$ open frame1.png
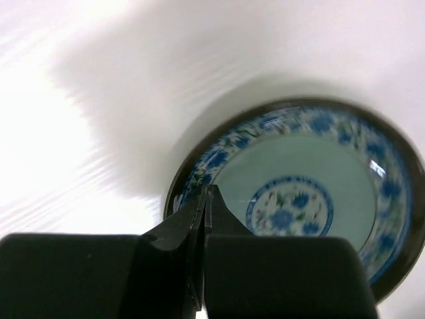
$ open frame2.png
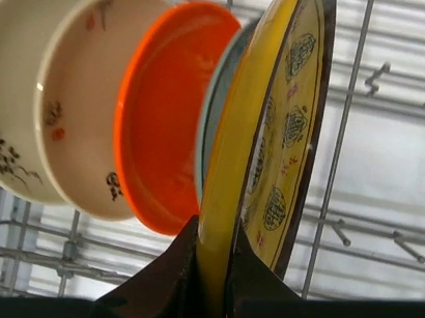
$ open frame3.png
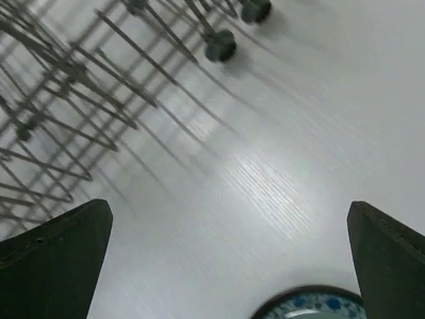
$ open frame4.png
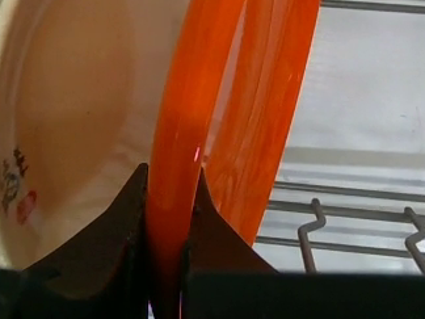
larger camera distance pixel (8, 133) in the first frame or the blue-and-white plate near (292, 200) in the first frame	the blue-and-white plate near (292, 200) in the first frame
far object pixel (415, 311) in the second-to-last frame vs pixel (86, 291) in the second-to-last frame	pixel (86, 291) in the second-to-last frame
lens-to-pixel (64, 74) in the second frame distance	23.1 centimeters
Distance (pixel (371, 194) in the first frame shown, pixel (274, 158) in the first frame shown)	7.5 centimeters
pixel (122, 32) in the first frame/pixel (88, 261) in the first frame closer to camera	pixel (88, 261) in the first frame
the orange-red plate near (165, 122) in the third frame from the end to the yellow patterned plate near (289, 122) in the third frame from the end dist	8.1 centimeters
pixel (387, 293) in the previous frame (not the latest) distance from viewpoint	10.7 centimeters
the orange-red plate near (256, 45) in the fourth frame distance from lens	19.0 centimeters
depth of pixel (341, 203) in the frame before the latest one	37.2 centimeters
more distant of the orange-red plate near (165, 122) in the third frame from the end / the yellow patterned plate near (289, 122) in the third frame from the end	the orange-red plate
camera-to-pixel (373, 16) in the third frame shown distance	40.0 centimeters
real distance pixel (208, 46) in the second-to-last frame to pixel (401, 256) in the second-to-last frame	34.5 centimeters
